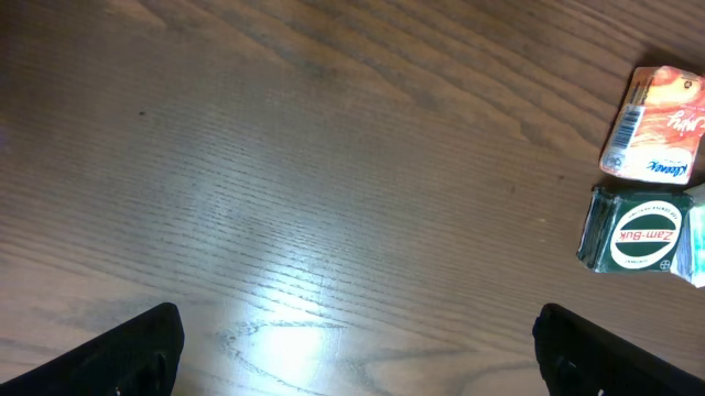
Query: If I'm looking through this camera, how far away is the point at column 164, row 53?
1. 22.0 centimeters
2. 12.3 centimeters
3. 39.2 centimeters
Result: 1. 22.0 centimeters
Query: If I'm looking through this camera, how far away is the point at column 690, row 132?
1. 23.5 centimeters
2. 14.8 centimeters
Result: 1. 23.5 centimeters
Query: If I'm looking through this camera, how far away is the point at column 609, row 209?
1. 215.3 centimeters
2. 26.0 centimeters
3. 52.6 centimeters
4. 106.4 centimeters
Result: 2. 26.0 centimeters
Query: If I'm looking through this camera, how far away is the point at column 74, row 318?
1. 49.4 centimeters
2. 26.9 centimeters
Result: 2. 26.9 centimeters
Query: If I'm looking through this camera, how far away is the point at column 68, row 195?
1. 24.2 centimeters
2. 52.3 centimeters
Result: 1. 24.2 centimeters
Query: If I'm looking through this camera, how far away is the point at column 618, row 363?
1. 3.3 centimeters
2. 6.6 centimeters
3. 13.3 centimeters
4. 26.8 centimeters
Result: 2. 6.6 centimeters
